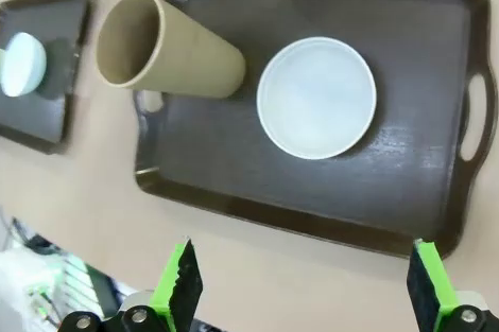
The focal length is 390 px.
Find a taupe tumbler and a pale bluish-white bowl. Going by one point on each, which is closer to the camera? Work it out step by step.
Taupe tumbler: pixel (168, 50), depth ≈ 29.4 cm
Pale bluish-white bowl: pixel (317, 97), depth ≈ 38.3 cm
Comparison: 29.4 < 38.3
Closer: taupe tumbler
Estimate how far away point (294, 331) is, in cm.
41.4
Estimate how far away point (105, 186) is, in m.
0.52
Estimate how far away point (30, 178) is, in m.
0.60
